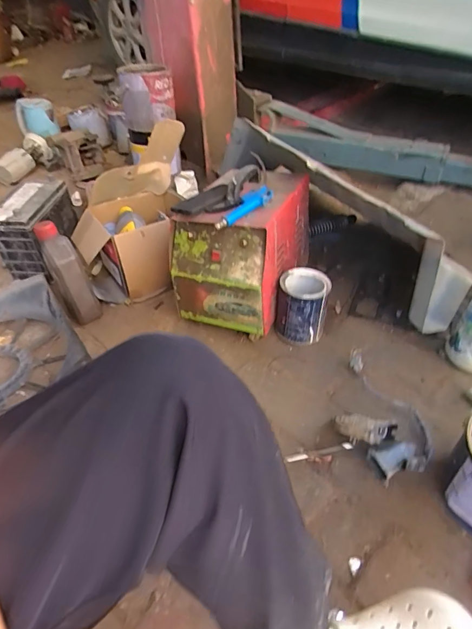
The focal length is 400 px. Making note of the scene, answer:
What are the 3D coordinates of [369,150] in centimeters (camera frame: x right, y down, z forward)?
(43.5, -53.5, 131.7)

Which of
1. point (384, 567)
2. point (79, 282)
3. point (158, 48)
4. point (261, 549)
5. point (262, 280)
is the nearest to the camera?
point (261, 549)

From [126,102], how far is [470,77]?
40.59 inches

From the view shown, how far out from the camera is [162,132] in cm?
113.1

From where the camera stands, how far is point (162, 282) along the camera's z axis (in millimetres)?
1028

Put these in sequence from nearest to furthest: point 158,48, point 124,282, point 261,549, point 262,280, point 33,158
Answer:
point 261,549 < point 262,280 < point 124,282 < point 158,48 < point 33,158

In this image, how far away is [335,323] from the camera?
95.6cm

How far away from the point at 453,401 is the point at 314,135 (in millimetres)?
1061

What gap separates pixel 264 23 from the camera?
1.81 metres

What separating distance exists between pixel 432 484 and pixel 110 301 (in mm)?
803

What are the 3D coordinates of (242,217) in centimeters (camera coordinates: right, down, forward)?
(1.2, -18.9, 79.1)

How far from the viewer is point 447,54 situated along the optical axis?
1.18m

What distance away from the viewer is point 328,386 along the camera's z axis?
80.4 centimetres

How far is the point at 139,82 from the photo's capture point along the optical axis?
1.19 meters

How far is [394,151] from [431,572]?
1.15 metres

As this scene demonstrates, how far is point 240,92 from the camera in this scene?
4.963 feet

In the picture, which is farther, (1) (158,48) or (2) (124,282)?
(1) (158,48)

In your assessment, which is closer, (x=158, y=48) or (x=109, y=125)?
(x=158, y=48)

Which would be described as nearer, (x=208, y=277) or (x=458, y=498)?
(x=458, y=498)

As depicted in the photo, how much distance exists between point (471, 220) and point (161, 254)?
3.012ft

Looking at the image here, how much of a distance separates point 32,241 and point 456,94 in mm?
1353

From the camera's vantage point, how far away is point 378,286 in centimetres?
102.7

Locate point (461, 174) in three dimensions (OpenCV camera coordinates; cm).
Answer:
(69.4, -43.0, 124.2)
